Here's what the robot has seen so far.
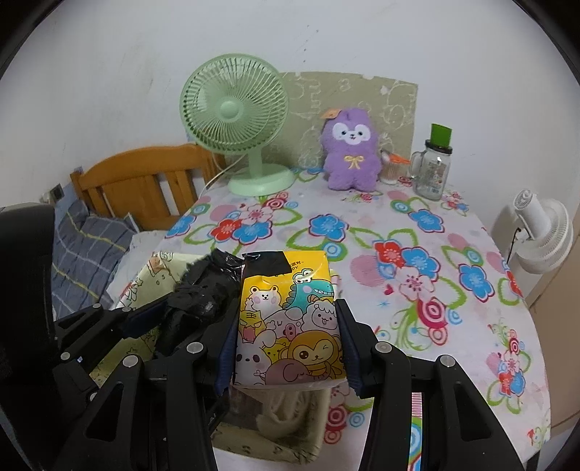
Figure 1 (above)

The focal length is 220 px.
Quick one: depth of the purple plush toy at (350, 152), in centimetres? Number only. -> 45.8
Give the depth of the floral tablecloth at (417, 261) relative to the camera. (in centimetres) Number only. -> 31.8
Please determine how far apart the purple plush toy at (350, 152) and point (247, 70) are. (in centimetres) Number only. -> 28.4
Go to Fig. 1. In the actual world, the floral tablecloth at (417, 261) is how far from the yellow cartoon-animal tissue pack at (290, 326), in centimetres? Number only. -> 30.4
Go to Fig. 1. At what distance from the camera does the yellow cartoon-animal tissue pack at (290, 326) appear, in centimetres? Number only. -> 9.5
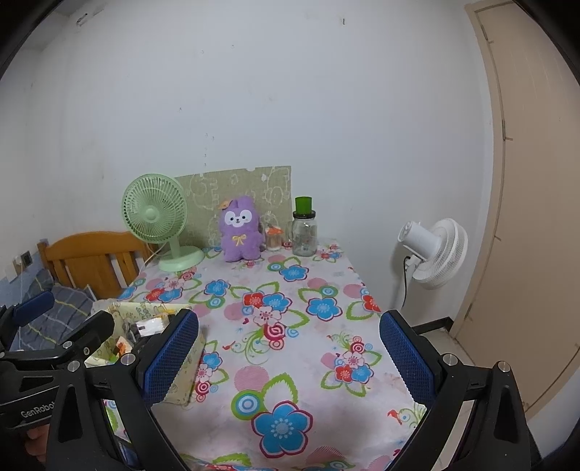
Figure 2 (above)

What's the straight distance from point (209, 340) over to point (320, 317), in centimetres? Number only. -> 23.7
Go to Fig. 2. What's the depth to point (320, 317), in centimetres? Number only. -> 45.9
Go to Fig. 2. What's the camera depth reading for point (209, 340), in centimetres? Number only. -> 40.3
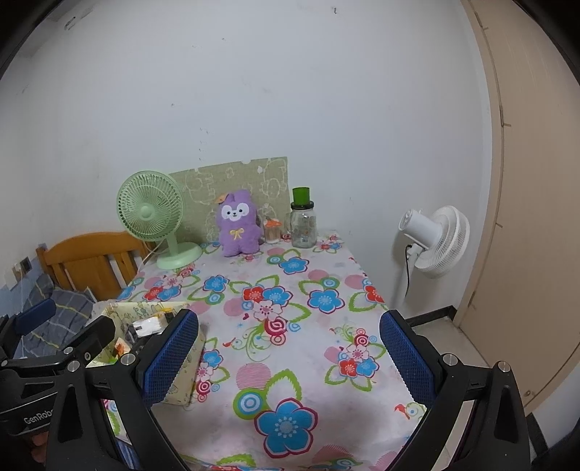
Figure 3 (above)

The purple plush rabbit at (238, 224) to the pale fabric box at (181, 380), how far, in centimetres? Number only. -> 50.7
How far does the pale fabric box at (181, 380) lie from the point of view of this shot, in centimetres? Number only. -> 25.4
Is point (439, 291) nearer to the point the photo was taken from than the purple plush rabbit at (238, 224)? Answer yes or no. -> No.
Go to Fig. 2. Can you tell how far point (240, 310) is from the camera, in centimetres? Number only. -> 48.9
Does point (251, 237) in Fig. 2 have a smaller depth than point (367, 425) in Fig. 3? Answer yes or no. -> No.
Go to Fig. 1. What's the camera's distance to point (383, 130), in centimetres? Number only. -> 50.7
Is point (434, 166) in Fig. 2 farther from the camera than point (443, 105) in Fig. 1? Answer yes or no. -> Yes.
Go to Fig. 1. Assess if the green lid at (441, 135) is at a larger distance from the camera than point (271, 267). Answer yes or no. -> Yes.
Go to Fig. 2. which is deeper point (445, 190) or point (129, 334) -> point (445, 190)
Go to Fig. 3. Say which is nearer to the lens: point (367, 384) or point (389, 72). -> point (367, 384)
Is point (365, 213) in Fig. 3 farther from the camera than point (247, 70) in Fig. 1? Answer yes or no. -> Yes.
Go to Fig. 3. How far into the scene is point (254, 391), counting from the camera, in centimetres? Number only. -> 28.9
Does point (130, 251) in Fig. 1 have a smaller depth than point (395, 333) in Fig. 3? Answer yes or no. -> No.
